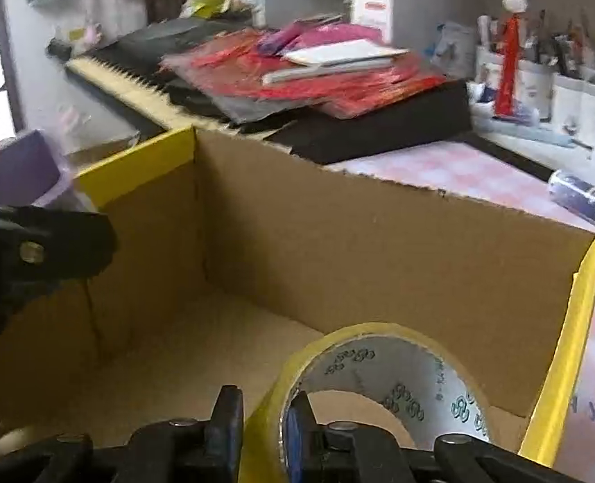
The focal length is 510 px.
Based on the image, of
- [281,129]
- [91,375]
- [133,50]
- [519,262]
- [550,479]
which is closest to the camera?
[550,479]

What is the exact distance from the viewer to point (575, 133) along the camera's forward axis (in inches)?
25.84

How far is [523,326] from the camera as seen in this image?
0.768ft

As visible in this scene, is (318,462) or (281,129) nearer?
(318,462)

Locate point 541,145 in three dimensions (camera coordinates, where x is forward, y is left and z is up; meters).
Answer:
(0.642, -0.333, 0.134)

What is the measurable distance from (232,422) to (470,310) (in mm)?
178

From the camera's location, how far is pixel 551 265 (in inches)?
8.50

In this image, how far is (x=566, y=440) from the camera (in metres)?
0.25

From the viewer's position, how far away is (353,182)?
0.26m

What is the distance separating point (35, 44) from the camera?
214.7 centimetres

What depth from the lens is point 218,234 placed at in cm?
32.8

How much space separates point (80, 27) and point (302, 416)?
2.61 metres

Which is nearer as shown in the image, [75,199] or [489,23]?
[75,199]

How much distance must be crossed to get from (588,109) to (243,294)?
57.4 cm

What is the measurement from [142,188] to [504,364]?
222 millimetres

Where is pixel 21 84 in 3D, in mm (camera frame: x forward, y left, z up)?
(2198, 1329, 793)

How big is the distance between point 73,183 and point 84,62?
1139mm

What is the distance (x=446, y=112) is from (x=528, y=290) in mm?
458

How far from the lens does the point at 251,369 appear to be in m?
0.29

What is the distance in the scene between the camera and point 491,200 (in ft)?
1.63

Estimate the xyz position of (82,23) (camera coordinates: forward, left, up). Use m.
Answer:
(2.228, 1.028, 1.089)

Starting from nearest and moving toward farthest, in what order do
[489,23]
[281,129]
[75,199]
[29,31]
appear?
[75,199]
[281,129]
[489,23]
[29,31]

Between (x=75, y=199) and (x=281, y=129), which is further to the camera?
(x=281, y=129)
